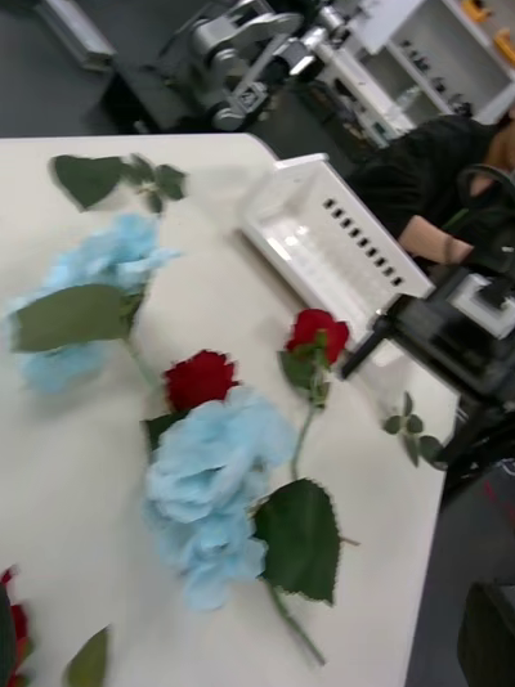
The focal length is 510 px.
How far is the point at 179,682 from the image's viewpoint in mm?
360

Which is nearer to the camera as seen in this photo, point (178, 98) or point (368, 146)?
point (178, 98)

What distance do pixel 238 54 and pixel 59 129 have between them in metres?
0.841

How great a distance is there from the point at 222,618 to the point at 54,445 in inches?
7.80

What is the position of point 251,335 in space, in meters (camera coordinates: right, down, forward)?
(-0.008, -0.011, 0.680)

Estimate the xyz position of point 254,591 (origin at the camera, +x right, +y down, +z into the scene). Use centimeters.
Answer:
(-0.3, 22.3, 44.9)

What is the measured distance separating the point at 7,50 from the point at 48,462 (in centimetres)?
235.8

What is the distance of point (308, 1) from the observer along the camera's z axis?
203.5 centimetres

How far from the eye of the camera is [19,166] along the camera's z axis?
0.559m

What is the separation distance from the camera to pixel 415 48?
5126 millimetres

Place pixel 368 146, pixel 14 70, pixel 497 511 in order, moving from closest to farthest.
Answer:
1. pixel 14 70
2. pixel 497 511
3. pixel 368 146

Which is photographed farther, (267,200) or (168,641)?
(267,200)

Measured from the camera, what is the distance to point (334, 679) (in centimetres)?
45.1

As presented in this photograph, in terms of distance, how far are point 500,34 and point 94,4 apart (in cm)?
383.2

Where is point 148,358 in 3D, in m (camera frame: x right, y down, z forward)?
(-0.114, 0.016, 0.527)

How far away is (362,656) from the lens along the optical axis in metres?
0.489

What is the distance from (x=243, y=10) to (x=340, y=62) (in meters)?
1.026

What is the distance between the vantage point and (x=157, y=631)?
37.0 centimetres

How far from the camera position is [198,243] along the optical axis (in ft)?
2.363

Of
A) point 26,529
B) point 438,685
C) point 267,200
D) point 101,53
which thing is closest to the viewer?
point 26,529

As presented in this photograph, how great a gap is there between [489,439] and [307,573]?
0.926 meters

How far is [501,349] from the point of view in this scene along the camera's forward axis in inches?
14.07
